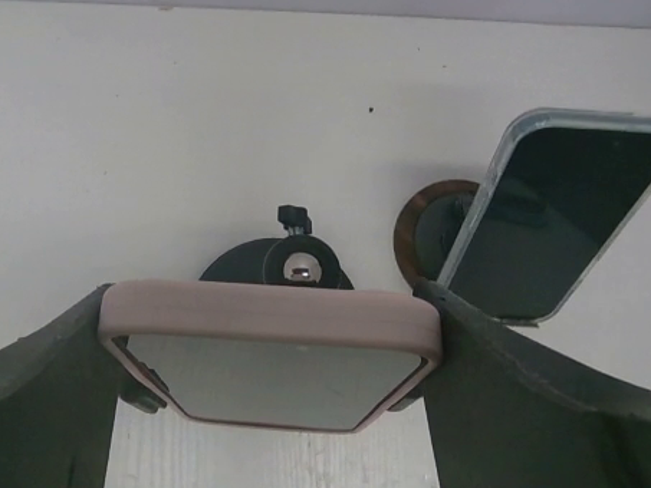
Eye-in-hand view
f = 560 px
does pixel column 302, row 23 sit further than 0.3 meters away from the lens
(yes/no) yes
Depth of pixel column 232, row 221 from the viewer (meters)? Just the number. 0.373
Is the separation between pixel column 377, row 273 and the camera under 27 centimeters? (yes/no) no
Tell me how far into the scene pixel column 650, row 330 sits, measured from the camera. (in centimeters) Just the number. 40.0
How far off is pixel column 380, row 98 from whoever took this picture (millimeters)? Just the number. 412
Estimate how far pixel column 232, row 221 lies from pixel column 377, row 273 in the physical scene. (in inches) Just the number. 4.1
